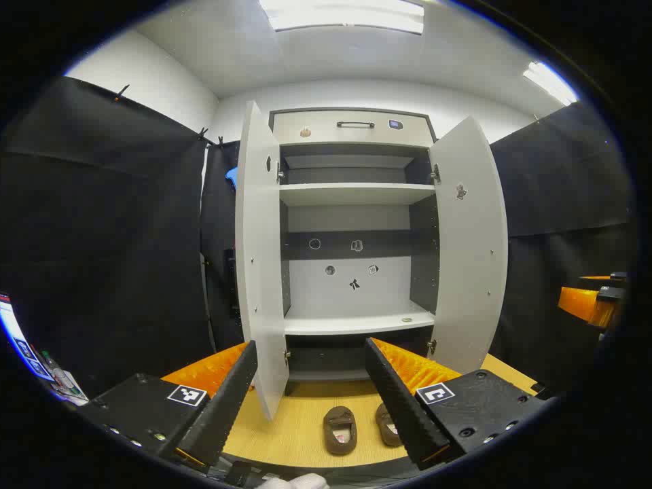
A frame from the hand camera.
[request] Give the depth of the spot at pixel (398, 263) relative to the camera. [millimeters]
[reply] 876 millimetres
[request] From where this photo was taken, how far away is the spot at pixel (228, 168) (millimeters)?
[reply] 1160 millimetres
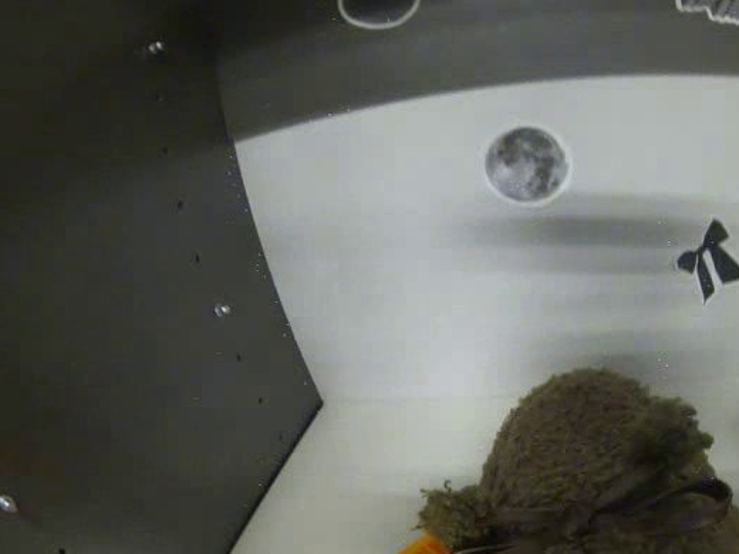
[request] Give the depth of the spot at pixel (599, 199) relative to the camera. [millimeters]
[reply] 197 millimetres
[request] From where this photo was taken, how far away is the spot at pixel (212, 149) (millimeters)?
[reply] 228 millimetres
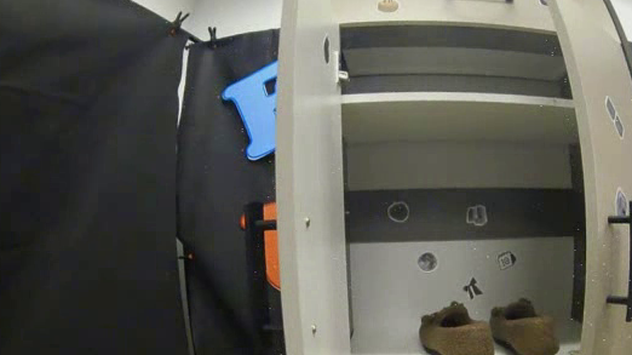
[request] Give the depth of the spot at pixel (151, 319) relative to the camera. [millimeters]
[reply] 940 millimetres
[request] From where this photo was taken, how far away is the half-open shoe cabinet at pixel (461, 189) (millimeters)?
[reply] 765 millimetres
